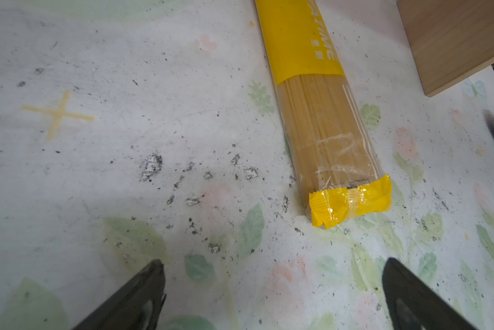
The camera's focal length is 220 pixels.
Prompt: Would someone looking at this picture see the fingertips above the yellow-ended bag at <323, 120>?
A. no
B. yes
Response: A. no

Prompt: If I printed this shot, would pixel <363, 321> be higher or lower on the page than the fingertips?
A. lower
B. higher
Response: A. lower

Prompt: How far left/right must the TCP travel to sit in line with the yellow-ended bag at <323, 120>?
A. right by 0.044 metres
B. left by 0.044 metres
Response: A. right by 0.044 metres

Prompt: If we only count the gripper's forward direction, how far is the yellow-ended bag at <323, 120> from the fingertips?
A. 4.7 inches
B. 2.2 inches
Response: A. 4.7 inches

